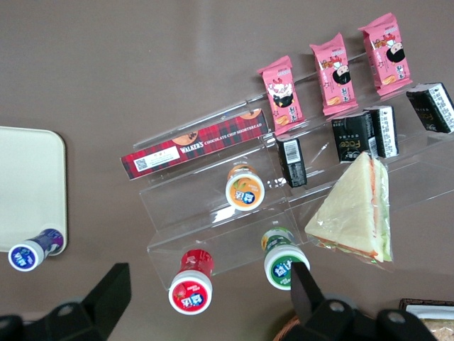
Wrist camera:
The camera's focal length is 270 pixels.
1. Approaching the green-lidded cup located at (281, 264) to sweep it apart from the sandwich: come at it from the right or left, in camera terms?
right
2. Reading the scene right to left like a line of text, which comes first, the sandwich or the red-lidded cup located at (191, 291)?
the sandwich
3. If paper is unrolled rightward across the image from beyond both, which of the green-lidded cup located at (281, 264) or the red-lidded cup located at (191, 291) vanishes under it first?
the red-lidded cup
